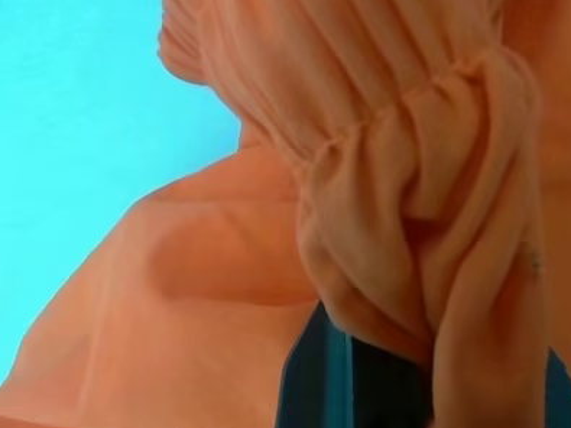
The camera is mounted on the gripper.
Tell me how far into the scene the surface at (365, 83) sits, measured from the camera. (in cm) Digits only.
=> 6.1
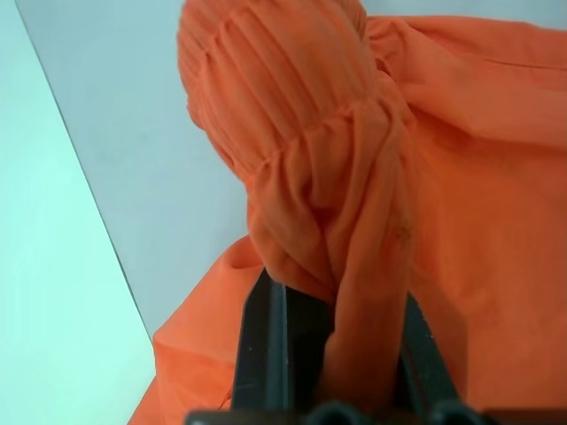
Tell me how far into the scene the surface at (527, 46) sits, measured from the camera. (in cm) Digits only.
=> 17.8
